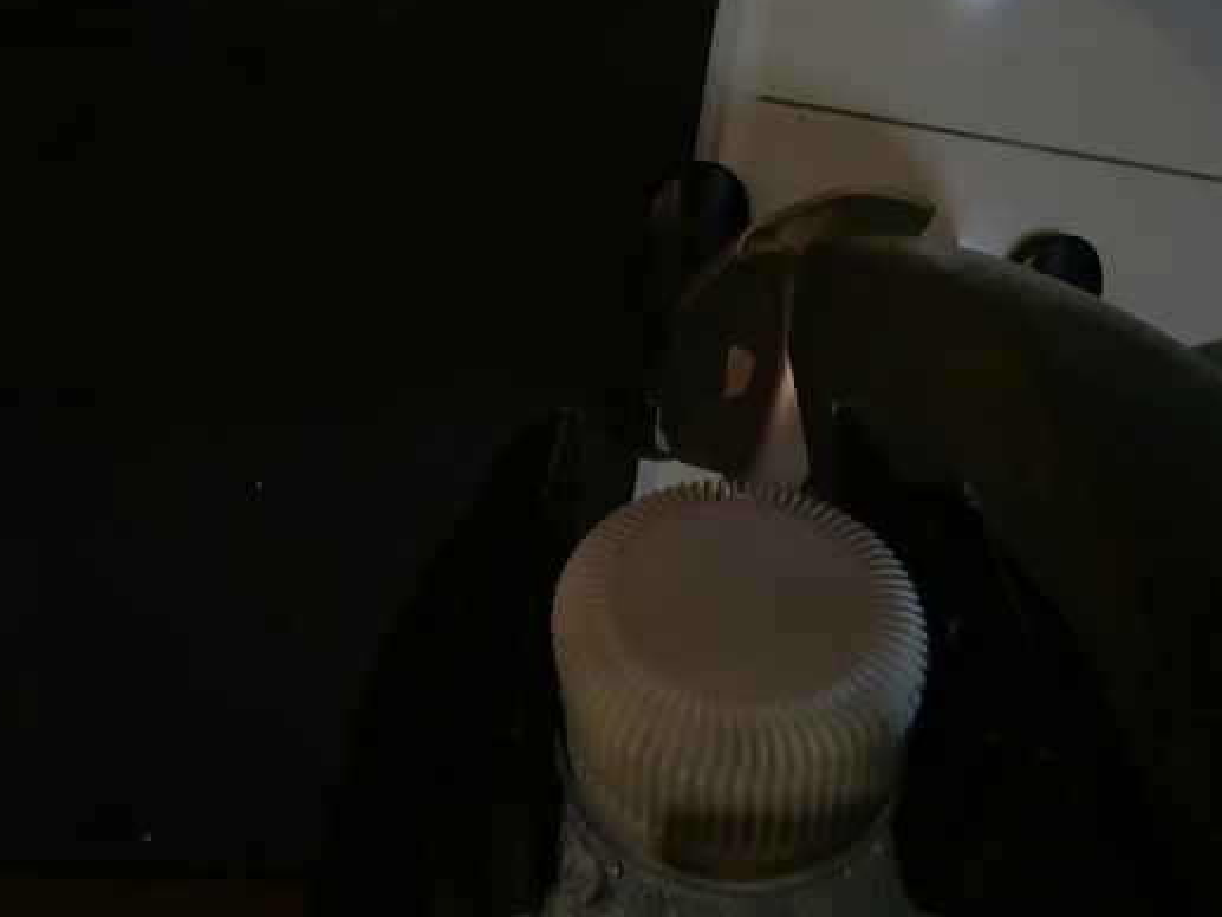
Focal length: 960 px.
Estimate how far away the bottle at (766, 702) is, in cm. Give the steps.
True size ~ 2.6 cm
Edges: (561, 697), (918, 706)
Size in pixels = sqrt((918 - 561)**2 + (706 - 697)**2) = 357 px
Depth = focal length * true size / size in pixels = 960 * 2.6 / 357 = 7.0 cm
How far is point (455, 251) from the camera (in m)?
0.61
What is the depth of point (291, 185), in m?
0.60
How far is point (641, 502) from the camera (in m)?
0.08
